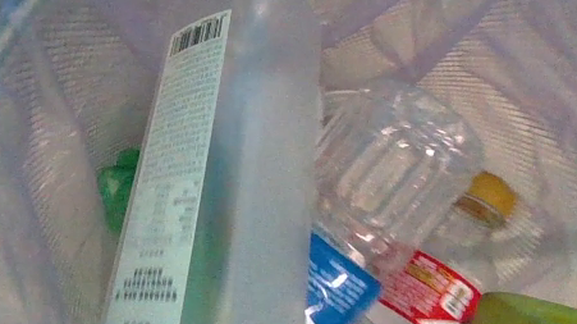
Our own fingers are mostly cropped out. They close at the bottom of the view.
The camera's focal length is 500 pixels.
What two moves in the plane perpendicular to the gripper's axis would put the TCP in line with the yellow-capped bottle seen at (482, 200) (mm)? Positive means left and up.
-131, -71
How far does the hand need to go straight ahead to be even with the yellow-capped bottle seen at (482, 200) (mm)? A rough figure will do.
143
